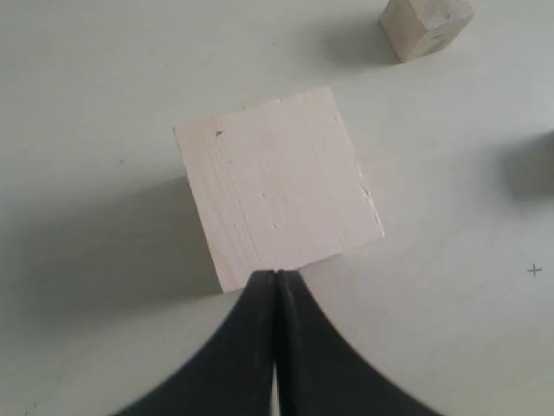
Input: To touch the small wooden cube seen at (420,28) and then the medium layered-edge wood cube seen at (280,188), should the gripper travel to the right or left?
Output: left
Input: To line the medium layered-edge wood cube seen at (280,188) up horizontally with the small wooden cube seen at (420,28) in the image, which way should it not slide, left or right?
Output: left
